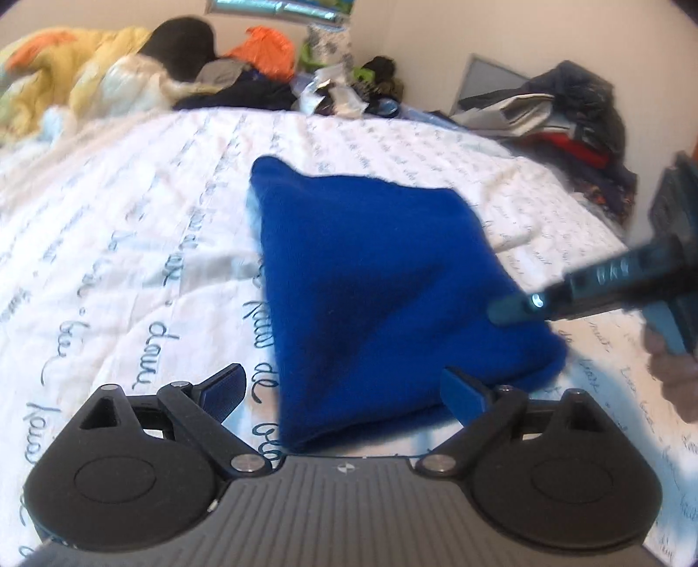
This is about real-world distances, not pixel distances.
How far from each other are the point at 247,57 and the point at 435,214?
1359mm

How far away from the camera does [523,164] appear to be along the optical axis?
2.419 feet

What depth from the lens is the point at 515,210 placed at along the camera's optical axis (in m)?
0.465

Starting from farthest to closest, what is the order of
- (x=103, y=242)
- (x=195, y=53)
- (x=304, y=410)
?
(x=195, y=53) > (x=103, y=242) > (x=304, y=410)

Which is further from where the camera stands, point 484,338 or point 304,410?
point 484,338

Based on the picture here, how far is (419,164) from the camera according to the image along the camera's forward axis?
0.523 m

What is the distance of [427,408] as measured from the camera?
0.166 m

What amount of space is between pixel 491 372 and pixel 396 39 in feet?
10.290

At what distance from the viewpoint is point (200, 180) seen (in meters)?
0.326

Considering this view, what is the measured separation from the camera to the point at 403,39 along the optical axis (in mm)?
2194

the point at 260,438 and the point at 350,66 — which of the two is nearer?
the point at 260,438

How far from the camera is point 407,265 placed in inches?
8.78

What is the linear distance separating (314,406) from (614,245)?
71.1 cm

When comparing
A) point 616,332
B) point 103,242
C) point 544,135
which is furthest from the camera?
point 544,135

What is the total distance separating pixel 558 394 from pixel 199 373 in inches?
9.62

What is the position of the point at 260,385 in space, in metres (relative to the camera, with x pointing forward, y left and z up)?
(0.169, 0.045, -0.048)

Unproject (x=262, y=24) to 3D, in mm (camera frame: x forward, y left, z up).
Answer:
(1610, 548, 1846)

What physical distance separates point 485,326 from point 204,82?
3.113ft

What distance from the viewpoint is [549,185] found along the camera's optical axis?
714 mm

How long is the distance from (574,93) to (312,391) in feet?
6.476

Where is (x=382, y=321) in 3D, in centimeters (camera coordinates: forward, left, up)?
(19.7, -2.3, -1.5)

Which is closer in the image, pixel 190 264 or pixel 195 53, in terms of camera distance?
pixel 190 264

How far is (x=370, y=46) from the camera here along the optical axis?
2.238 metres
